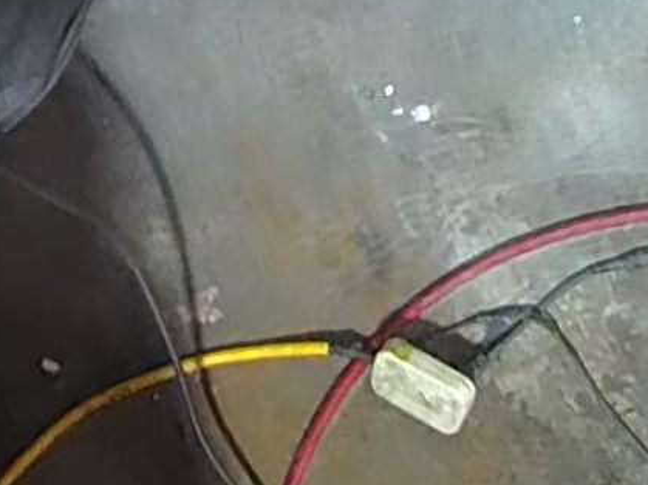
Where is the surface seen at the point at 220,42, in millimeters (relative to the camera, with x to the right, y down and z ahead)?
(-96, -185, 864)

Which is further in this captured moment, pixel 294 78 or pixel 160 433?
pixel 294 78

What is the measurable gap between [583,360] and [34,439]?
0.463 metres

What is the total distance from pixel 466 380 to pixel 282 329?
0.162 meters

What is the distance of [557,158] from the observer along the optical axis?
81.8 centimetres

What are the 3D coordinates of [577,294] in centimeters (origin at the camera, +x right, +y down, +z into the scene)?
(21.7, 4.4, 79.6)

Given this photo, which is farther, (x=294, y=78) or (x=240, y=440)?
(x=294, y=78)

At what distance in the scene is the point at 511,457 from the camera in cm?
76.7

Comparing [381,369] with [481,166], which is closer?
[381,369]

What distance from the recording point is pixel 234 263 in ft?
2.654

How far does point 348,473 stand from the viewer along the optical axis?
75.8cm

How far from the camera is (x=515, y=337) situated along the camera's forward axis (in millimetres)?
783

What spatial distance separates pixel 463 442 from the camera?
773 millimetres

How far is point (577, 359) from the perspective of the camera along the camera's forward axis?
782 mm

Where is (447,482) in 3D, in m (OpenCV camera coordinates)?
(0.102, 0.198, 0.762)

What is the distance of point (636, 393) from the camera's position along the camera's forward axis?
771mm

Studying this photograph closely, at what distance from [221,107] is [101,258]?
0.175 metres

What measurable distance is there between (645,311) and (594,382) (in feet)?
0.251

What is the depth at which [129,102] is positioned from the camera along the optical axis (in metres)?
0.847

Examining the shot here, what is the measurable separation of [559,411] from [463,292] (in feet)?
0.414

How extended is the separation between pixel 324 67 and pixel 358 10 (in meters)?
0.065
